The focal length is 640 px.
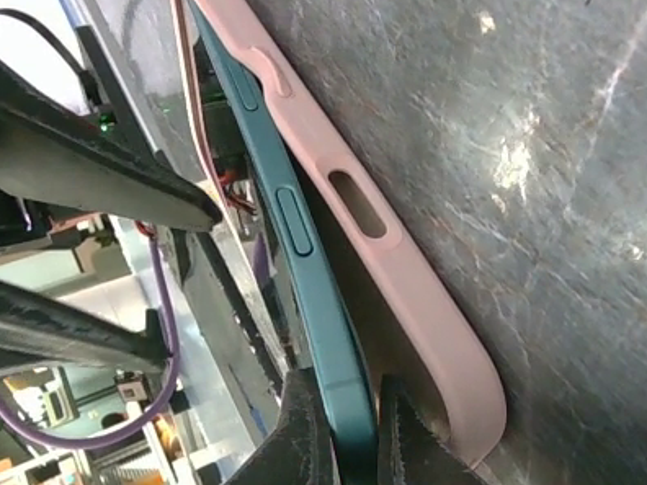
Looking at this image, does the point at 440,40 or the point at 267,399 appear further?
the point at 267,399

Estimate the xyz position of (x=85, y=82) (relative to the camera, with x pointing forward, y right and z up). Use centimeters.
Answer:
(47.0, -16.5, 11.1)

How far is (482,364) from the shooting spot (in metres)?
0.112

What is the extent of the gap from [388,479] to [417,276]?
43 mm

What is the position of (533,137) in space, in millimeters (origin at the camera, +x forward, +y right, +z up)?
(87, 29, 14)

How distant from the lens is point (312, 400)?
0.397 ft

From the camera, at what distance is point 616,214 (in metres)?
0.077

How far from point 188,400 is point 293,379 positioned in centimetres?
71.4

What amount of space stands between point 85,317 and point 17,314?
0.042 ft

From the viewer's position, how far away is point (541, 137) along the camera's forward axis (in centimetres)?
8.5

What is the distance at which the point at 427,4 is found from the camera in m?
0.100

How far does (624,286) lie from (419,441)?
3.9cm

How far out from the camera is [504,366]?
11.2 cm

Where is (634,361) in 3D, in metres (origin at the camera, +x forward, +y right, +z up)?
(0.081, 0.042, -0.016)

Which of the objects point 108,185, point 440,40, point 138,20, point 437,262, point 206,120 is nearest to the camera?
point 440,40

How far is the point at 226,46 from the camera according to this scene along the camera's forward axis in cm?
16.1

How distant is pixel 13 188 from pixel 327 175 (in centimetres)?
8.5

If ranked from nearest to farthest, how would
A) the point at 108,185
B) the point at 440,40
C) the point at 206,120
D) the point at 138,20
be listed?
1. the point at 440,40
2. the point at 108,185
3. the point at 206,120
4. the point at 138,20

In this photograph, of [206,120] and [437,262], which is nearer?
[437,262]

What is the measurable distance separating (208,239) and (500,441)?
262 mm

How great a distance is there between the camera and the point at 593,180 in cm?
7.9

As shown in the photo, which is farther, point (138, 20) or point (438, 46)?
point (138, 20)

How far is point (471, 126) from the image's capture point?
3.91 inches
